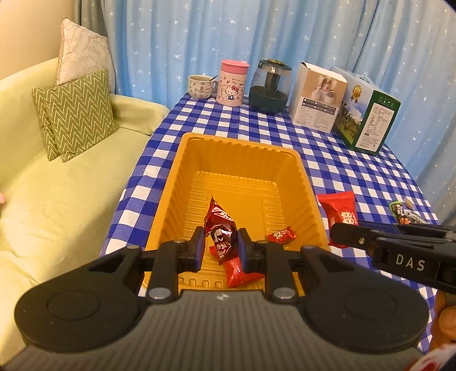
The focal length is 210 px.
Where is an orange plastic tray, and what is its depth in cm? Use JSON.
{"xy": [182, 183], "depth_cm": 31.7}
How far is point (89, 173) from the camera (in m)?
0.813
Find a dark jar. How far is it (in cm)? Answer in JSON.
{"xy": [269, 87], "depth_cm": 62.1}
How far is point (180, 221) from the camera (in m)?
0.292
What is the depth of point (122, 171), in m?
0.859
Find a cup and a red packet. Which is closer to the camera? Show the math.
Cup: at (199, 86), depth ≈ 62.6 cm
Red packet: at (341, 210), depth ≈ 18.5 cm
Compare the depths: 18.5 < 62.6
Closer to the camera: red packet
